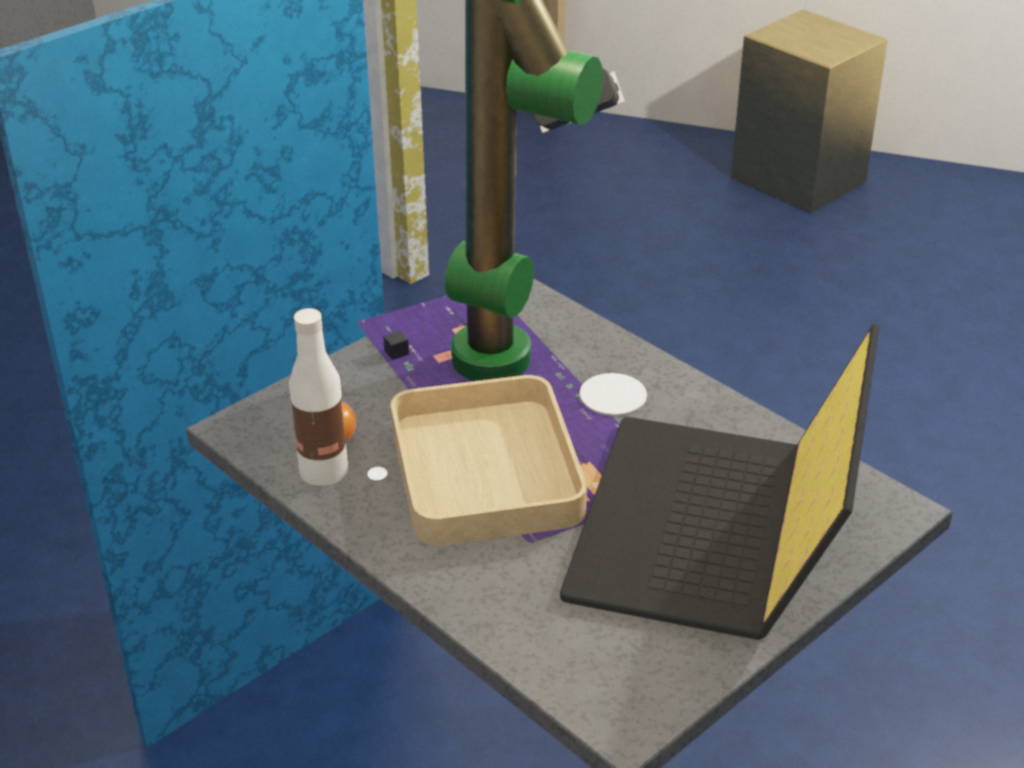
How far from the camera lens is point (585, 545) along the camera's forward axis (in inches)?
68.47

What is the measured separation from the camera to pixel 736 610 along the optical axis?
5.426 feet

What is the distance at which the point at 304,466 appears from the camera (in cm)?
183.7

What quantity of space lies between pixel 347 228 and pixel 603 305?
4.668ft

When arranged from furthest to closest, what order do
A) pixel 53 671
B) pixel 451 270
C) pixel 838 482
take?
1. pixel 53 671
2. pixel 451 270
3. pixel 838 482

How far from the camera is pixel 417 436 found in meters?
1.917

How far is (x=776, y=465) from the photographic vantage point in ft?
6.073

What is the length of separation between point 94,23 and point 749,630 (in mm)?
1143

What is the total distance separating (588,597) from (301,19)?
39.73 inches

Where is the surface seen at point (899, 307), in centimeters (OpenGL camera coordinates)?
(97.0, 19.2, -376.3)

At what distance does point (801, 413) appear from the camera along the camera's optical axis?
134.61 inches

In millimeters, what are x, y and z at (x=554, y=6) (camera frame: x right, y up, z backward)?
(124, 1098, -4370)

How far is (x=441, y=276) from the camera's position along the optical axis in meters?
3.890

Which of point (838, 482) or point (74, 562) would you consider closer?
point (838, 482)

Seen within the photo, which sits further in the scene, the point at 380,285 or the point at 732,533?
the point at 380,285

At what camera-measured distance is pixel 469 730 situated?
268.6 centimetres

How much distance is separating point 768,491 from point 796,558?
0.213 m

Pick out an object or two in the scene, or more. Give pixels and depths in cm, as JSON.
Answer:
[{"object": "laptop", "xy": [720, 515], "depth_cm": 177.8}, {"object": "cube", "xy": [396, 345], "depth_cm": 204.5}]
